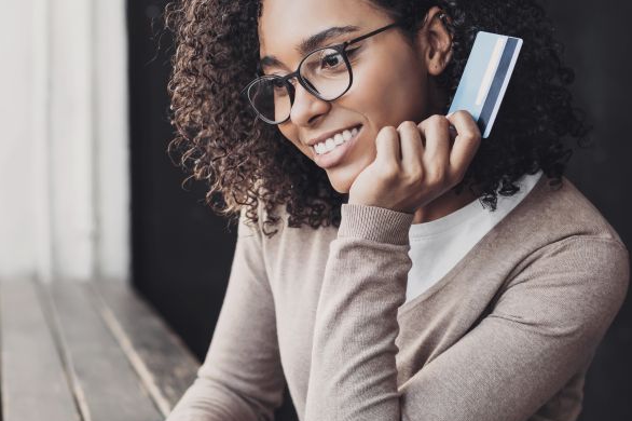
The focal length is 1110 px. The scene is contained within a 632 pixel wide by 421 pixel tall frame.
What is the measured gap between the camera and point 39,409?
170 cm

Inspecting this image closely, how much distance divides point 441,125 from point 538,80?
254mm

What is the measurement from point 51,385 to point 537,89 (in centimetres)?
96

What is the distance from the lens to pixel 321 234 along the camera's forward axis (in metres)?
1.53

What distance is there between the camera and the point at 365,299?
47.0 inches

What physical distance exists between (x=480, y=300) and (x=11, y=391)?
2.92 feet

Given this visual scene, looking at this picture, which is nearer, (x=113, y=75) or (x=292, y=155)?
(x=292, y=155)

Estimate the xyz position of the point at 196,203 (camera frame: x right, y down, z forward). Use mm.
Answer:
(-355, -21, 3283)

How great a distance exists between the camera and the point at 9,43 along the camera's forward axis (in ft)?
10.5

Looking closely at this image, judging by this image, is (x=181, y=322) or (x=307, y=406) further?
(x=181, y=322)

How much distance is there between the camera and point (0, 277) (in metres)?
3.22

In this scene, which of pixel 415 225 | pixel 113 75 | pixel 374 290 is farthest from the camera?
pixel 113 75

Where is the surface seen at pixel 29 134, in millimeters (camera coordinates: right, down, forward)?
(-839, -223, 3217)

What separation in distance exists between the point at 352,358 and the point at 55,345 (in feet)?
4.04

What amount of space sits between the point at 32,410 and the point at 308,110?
0.69 m

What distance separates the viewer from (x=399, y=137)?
4.34 feet

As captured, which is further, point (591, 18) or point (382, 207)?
point (591, 18)

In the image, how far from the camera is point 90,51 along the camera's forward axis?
322cm

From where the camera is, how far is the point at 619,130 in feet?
11.7

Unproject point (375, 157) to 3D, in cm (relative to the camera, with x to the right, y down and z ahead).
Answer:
(7, -6, 136)

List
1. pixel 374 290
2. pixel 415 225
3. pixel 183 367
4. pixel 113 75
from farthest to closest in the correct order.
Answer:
pixel 113 75 → pixel 183 367 → pixel 415 225 → pixel 374 290

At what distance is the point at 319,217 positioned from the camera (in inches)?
60.7

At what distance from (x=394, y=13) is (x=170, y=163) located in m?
1.92
